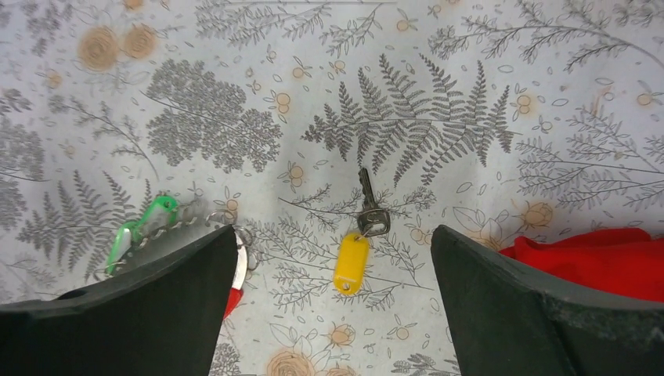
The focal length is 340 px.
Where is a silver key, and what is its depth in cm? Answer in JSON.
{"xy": [374, 215], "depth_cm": 26.0}
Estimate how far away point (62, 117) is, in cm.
30.3
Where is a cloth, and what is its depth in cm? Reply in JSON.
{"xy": [609, 260], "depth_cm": 19.2}
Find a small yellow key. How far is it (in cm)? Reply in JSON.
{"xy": [353, 250], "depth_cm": 26.1}
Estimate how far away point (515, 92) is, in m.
0.25
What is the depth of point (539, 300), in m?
0.07
